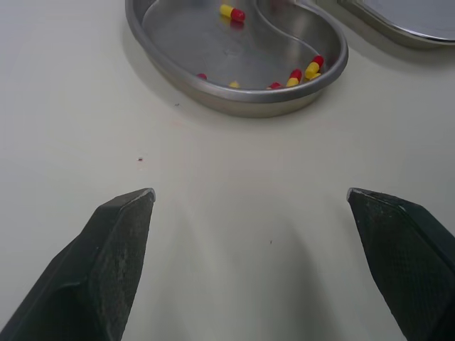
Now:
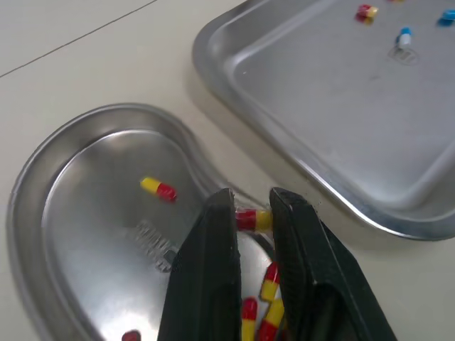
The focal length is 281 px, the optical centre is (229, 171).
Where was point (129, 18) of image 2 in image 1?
out of view
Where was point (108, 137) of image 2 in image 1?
out of view
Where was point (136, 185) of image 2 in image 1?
[213, 7]
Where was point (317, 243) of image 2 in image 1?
on the gripper
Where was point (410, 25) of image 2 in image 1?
out of view
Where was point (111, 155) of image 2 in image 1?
out of view
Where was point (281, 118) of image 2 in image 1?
out of view
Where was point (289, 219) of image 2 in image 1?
on the gripper
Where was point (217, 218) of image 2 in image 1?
on the gripper
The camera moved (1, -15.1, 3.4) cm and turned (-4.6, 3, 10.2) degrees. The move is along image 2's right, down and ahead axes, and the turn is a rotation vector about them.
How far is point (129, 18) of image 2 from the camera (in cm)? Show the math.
Match in image 1: out of view, so can't triangulate
Depth ~ 25.6 cm
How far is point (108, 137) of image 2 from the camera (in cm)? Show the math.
Match in image 1: out of view, so can't triangulate
Depth ~ 18.9 cm
